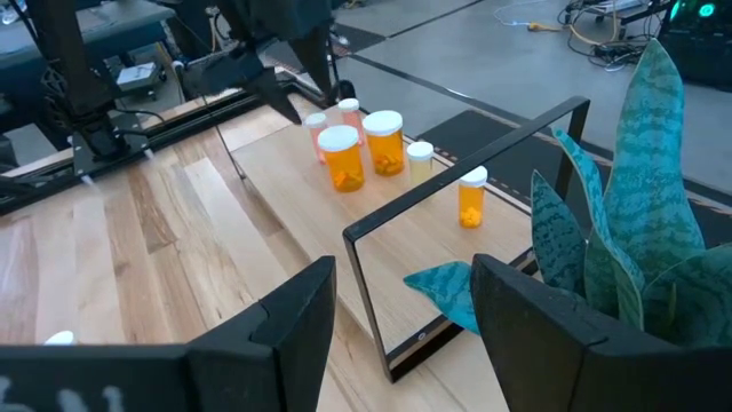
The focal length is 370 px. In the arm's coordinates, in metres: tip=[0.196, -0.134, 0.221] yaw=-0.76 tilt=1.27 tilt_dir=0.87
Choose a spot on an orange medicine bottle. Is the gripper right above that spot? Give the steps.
Orange medicine bottle: at (382, 121)
Where the gripper would land: below the image
Error right in the image ≈ -0.015 m
Error up in the image ≈ 0.309 m
Image right, in the arm's axes = (cos(yaw), sin(yaw)) = (cos(-0.76), sin(-0.76)) = (0.725, -0.689)
Image up, in the arm's axes = (-sin(yaw), cos(yaw)) = (0.689, 0.725)
Move = error right · image right + error up · image up = -0.015 · (0.725, -0.689) + 0.309 · (0.689, 0.725) = (0.202, 0.234) m
Goal = tip + move = (0.196, -0.134) + (0.202, 0.234) = (0.398, 0.100) m
Distance to move = √(0.202² + 0.234²) = 0.309 m
Lined up (within 0.02 m)? 0.309 ≥ 0.02, so no
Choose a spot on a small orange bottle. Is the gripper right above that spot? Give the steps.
Small orange bottle: at (339, 136)
Where the gripper would land: below the image
Error right in the image ≈ -0.063 m
Error up in the image ≈ 0.289 m
Image right, in the arm's axes = (cos(yaw), sin(yaw)) = (cos(-0.76), sin(-0.76)) = (0.725, -0.689)
Image up, in the arm's axes = (-sin(yaw), cos(yaw)) = (0.689, 0.725)
Move = error right · image right + error up · image up = -0.063 · (0.725, -0.689) + 0.289 · (0.689, 0.725) = (0.153, 0.253) m
Goal = tip + move = (0.196, -0.134) + (0.153, 0.253) = (0.349, 0.119) m
Distance to move = √(0.153² + 0.253²) = 0.296 m
Lined up (within 0.02 m)? 0.296 ≥ 0.02, so no
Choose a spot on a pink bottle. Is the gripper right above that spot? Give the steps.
Pink bottle: at (349, 107)
Where the gripper would land: below the image
Error right in the image ≈ -0.058 m
Error up in the image ≈ 0.381 m
Image right, in the arm's axes = (cos(yaw), sin(yaw)) = (cos(-0.76), sin(-0.76)) = (0.725, -0.689)
Image up, in the arm's axes = (-sin(yaw), cos(yaw)) = (0.689, 0.725)
Move = error right · image right + error up · image up = -0.058 · (0.725, -0.689) + 0.381 · (0.689, 0.725) = (0.220, 0.316) m
Goal = tip + move = (0.196, -0.134) + (0.220, 0.316) = (0.416, 0.182) m
Distance to move = √(0.220² + 0.316²) = 0.385 m
Lined up (within 0.02 m)? 0.385 ≥ 0.02, so no
